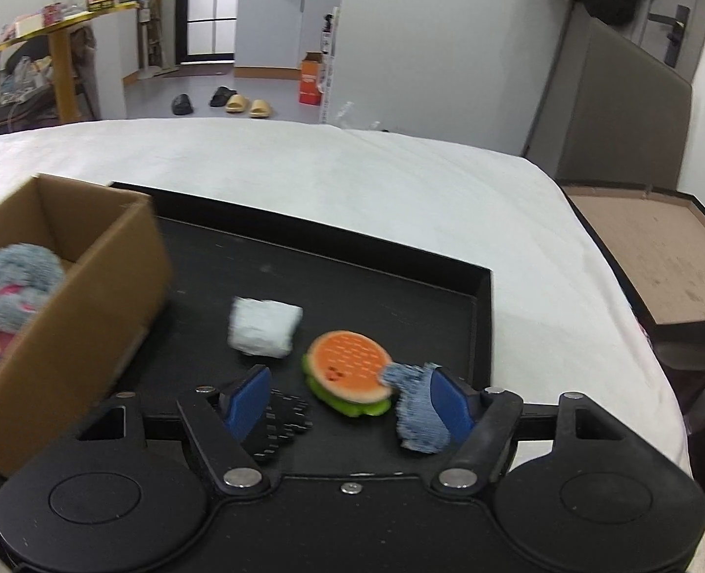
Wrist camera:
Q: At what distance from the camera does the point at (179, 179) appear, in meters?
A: 0.423 m
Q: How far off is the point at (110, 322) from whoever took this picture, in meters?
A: 0.189 m
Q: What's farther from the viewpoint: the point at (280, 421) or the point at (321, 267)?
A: the point at (321, 267)
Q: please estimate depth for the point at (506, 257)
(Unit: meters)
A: 0.371 m
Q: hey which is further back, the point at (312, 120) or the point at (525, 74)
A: the point at (312, 120)
